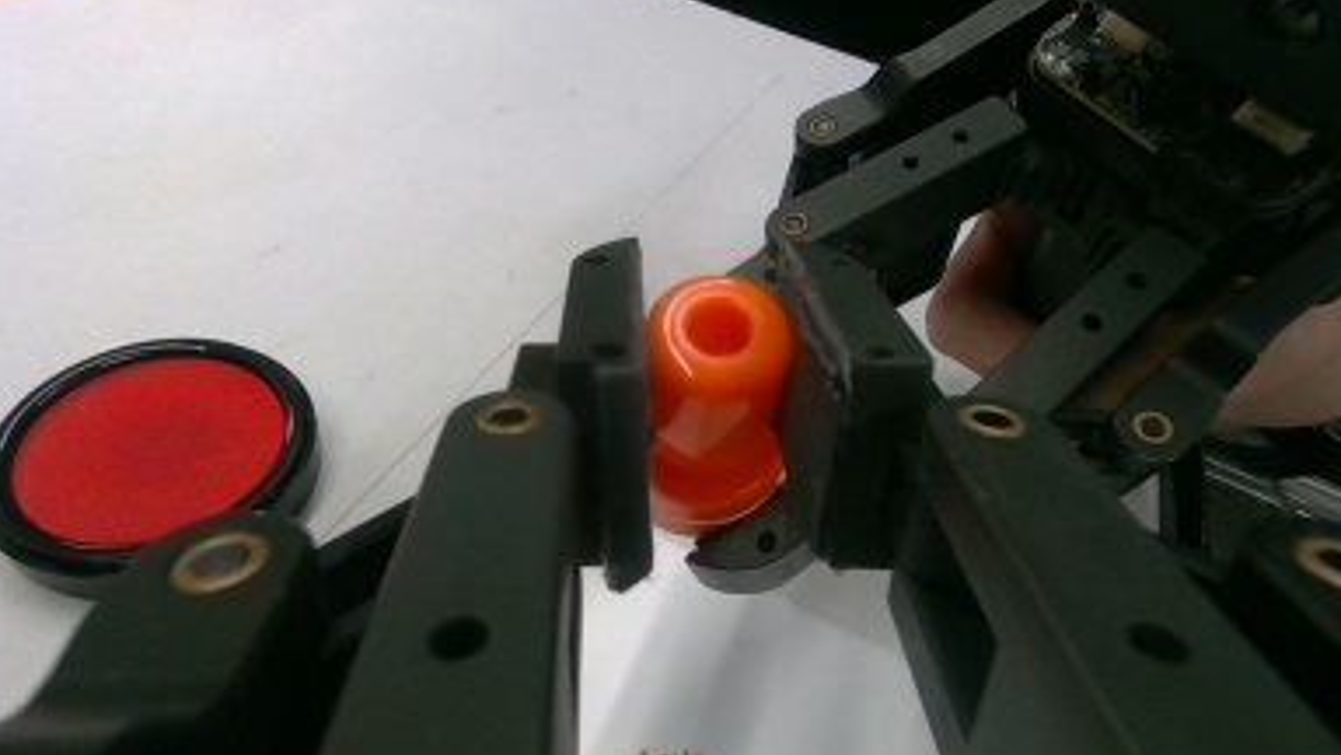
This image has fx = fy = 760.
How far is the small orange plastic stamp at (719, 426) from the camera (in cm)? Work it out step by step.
True size ≈ 3.2 cm
Edges: (719, 277), (719, 522)
Size in the image = 522 - 277 = 245 px
Distance = focal length × true size / size in the image = 760 × 3.2 / 245 = 9.9 cm
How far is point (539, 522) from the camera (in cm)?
6.1
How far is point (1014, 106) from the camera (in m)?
0.137
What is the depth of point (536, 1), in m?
0.420
